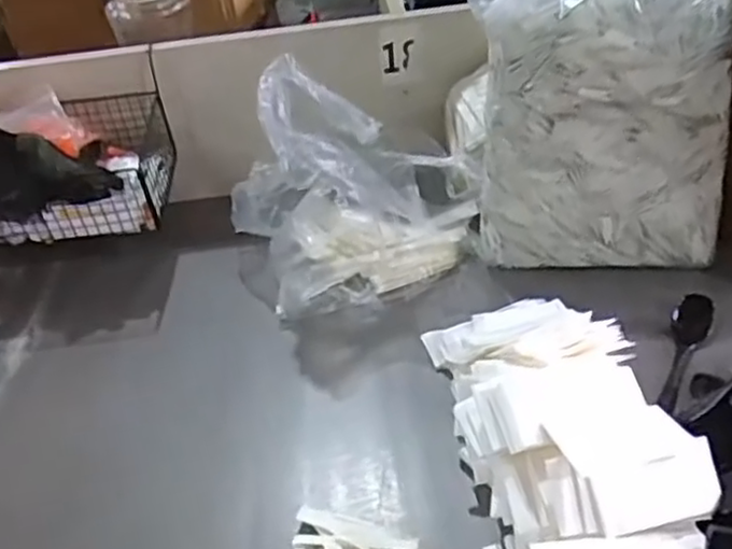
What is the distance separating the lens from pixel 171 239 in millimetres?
881

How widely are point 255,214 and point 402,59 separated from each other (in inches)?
9.73

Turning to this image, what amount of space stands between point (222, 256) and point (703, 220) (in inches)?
19.69

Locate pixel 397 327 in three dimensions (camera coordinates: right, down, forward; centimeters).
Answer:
(3.1, 5.2, 73.1)

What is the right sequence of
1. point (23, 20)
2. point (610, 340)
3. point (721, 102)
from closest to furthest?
point (610, 340)
point (721, 102)
point (23, 20)

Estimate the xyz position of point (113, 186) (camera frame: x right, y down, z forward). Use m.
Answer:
(-0.262, -0.091, 0.778)

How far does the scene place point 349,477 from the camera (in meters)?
0.62

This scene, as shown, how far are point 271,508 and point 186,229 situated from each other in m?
0.41

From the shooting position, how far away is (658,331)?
0.70 meters

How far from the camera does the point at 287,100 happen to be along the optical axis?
69.7 cm

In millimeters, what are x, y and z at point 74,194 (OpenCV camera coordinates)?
(-300, -83, 771)

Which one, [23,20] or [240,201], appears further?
[23,20]

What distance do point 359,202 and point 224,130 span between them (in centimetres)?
27.3

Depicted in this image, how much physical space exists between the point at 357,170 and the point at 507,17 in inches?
7.96

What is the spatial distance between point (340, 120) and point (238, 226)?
0.20 meters

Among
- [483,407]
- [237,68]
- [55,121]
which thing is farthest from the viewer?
[237,68]

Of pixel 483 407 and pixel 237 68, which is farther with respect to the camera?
pixel 237 68

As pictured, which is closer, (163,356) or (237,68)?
(163,356)

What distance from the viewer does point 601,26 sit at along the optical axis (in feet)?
2.25

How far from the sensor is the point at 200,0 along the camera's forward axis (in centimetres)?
97.1

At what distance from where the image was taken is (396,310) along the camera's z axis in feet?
2.47

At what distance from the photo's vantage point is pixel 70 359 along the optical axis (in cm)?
74.1

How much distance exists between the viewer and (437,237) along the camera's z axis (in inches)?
30.79
